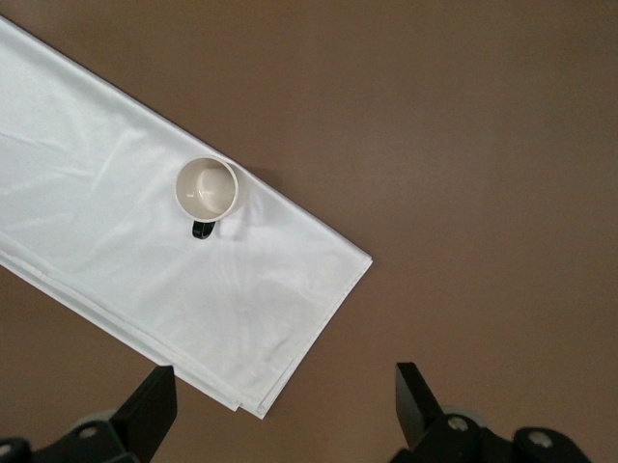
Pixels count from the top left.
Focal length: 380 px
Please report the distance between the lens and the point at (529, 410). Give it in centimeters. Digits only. 62.9
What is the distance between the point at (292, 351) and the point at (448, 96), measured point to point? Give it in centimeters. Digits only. 48.7
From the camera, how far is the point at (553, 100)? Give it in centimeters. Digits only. 58.4
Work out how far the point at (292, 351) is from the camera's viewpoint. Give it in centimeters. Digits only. 62.9
